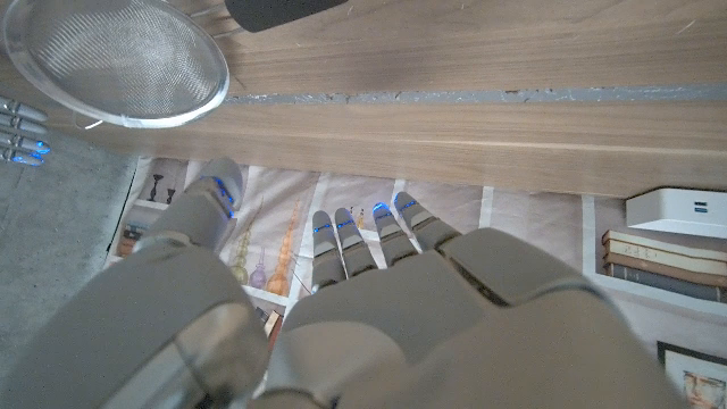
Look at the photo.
point column 92, row 231 range from camera (centimeters): 72.3
straight-line distance point column 567, row 90 to point column 365, row 145 (centimeters): 26.0
point column 100, row 170 or point column 567, row 90 farther away: point column 100, row 170
point column 282, row 232/point column 365, row 145 farther from lens: point column 282, row 232
point column 575, row 111 distance from lens (centimeters): 25.5
